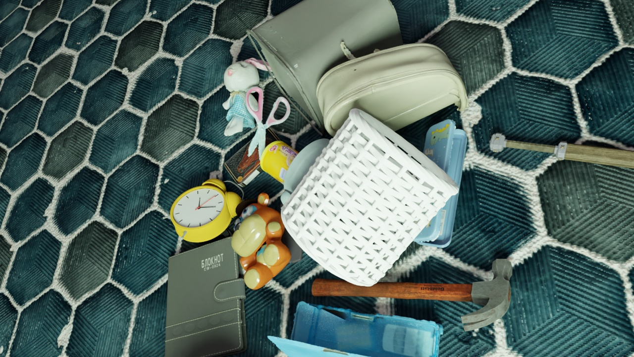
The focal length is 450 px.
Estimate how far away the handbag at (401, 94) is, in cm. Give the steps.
Opposite edges: (315, 94), (463, 82)
Real size ≈ 24.9 cm
Size in the image = √((463 − 315)² + (94 − 82)²) = 148 px
Depth = focal length × real size / size in the image = 450 × 24.9 / 148 = 75.7 cm
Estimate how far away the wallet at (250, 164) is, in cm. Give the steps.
Opposite edges: (232, 178), (278, 137)
Real size ≈ 12.6 cm
Size in the image = √((278 − 232)² + (178 − 137)²) = 62 px
Depth = focal length × real size / size in the image = 450 × 12.6 / 62 = 91.5 cm
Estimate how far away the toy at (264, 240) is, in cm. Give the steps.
Opposite edges: (264, 193), (251, 289)
Real size ≈ 17.0 cm
Size in the image = √((264 − 251)² + (289 − 193)²) = 97 px
Depth = focal length × real size / size in the image = 450 × 17.0 / 97 = 78.9 cm
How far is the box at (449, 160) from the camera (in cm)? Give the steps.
Opposite edges: (449, 119), (429, 246)
Real size ≈ 20.6 cm
Size in the image = √((449 − 429)² + (246 − 119)²) = 129 px
Depth = focal length × real size / size in the image = 450 × 20.6 / 129 = 71.9 cm
